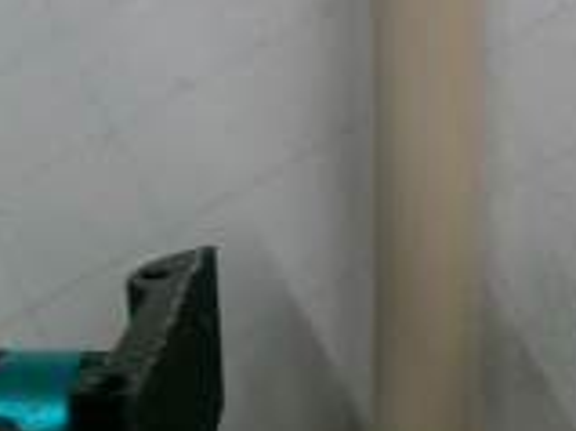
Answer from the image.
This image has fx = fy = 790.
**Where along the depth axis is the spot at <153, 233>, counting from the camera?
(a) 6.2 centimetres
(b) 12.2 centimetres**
b

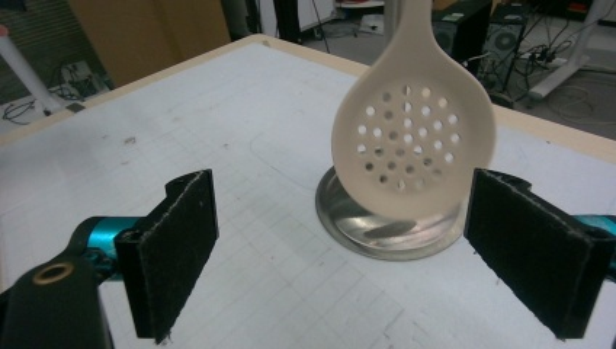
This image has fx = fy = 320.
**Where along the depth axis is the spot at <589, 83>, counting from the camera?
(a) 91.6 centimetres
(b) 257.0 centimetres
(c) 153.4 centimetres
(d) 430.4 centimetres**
c

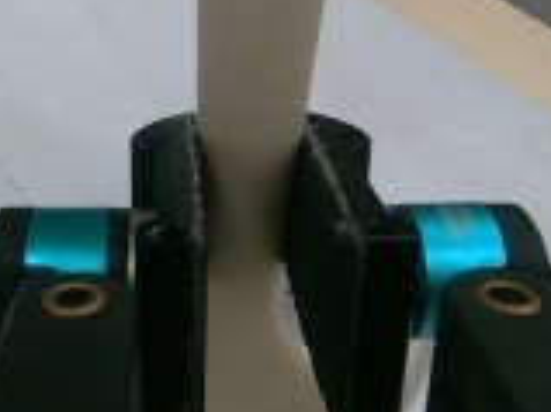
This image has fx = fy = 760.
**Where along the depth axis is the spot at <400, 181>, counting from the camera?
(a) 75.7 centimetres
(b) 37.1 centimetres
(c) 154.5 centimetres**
b

